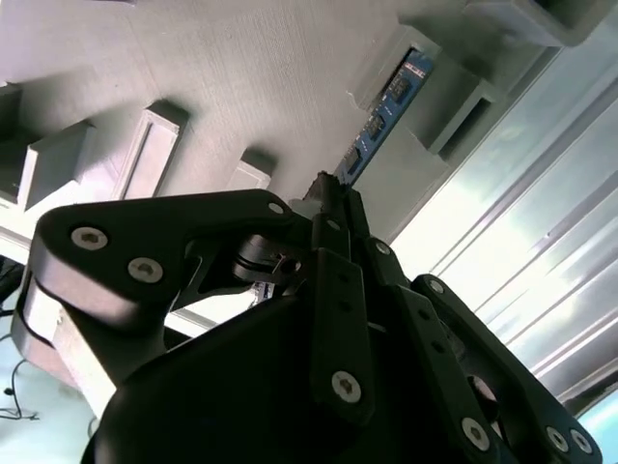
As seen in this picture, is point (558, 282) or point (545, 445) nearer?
point (545, 445)

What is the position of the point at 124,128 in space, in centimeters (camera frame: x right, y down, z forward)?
(-9.0, -4.9, 18.5)

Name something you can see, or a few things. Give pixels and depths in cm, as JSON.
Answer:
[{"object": "blue-edged stick", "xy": [386, 107], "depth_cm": 15.1}, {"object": "tray", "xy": [193, 76], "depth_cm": 17.2}]

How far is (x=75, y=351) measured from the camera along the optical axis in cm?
7.1

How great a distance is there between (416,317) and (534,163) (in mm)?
147

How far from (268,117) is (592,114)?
6.11 inches

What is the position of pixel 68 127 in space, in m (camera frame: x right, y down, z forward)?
(-0.110, -0.047, 0.174)

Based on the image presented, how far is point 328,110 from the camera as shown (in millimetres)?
179

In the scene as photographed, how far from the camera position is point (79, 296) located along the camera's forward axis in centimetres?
7.0

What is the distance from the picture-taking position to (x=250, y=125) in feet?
0.60

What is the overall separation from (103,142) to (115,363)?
155 mm

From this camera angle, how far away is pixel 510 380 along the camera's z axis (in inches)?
3.76

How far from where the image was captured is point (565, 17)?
130mm

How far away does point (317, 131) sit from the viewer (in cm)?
18.4

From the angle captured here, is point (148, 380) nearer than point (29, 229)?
Yes

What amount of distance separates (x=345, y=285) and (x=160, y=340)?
0.04 metres

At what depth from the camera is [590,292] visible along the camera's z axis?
235 millimetres

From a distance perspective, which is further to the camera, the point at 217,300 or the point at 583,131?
the point at 217,300
